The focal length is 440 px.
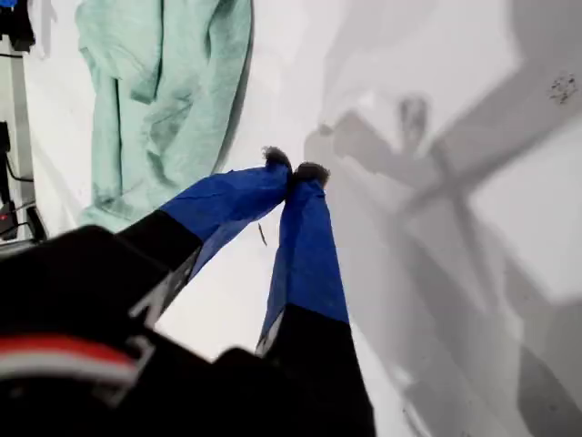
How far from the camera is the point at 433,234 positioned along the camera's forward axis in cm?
16.8

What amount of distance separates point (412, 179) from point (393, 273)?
4.1cm

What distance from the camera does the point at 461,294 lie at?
0.164 meters

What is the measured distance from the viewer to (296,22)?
197 millimetres

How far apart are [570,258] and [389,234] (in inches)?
2.57

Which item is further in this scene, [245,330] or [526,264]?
[245,330]

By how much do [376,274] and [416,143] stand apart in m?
0.060

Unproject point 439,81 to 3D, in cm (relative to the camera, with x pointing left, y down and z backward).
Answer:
(-5.2, -4.7, -15.4)

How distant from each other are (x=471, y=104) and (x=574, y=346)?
0.270ft

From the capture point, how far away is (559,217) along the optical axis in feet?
0.441

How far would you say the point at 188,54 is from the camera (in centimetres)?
25.1

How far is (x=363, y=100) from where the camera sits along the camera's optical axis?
0.179 metres

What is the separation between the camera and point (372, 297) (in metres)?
0.198

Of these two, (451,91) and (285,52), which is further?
(285,52)

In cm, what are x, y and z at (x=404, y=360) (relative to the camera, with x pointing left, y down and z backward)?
(-5.0, 6.1, -19.2)

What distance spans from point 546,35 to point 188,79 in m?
0.189

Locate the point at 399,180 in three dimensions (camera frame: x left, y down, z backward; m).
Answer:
(-0.043, -0.015, -0.174)

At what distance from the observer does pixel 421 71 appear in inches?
6.21

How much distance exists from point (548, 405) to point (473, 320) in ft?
0.113

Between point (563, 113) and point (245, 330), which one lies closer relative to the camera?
point (563, 113)

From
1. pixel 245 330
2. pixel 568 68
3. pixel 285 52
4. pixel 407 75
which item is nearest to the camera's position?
pixel 568 68

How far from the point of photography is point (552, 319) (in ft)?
0.467

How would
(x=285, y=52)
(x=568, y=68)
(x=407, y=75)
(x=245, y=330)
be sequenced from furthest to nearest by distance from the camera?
(x=245, y=330) → (x=285, y=52) → (x=407, y=75) → (x=568, y=68)
